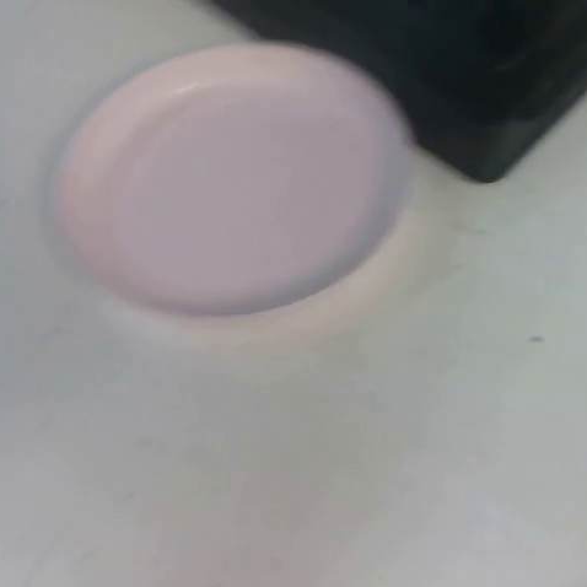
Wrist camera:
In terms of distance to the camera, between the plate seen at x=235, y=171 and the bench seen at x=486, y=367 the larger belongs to the plate.
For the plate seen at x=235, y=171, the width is 19.5cm.
